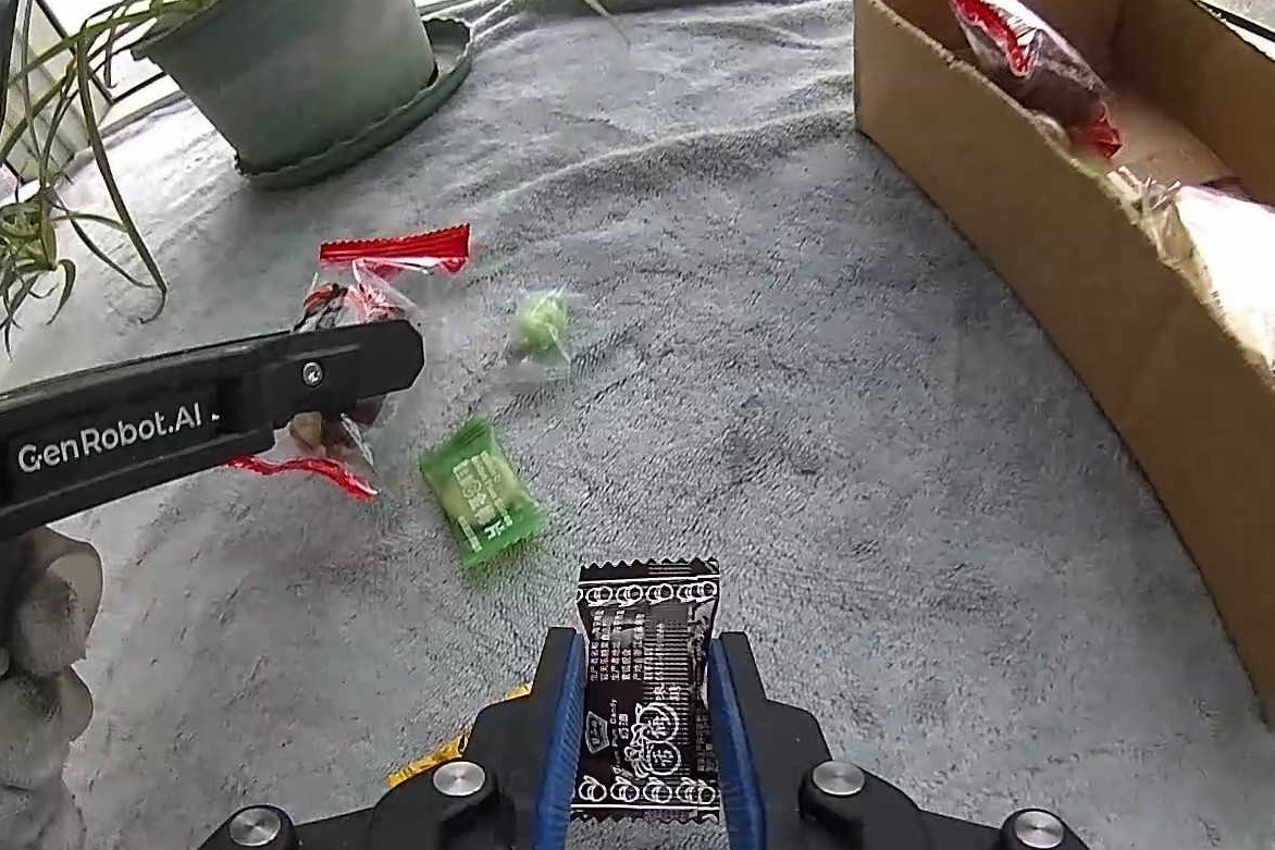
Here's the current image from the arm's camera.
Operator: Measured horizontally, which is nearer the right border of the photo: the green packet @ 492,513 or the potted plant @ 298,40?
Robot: the green packet
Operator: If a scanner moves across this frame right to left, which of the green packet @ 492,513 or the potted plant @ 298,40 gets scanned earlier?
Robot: the green packet
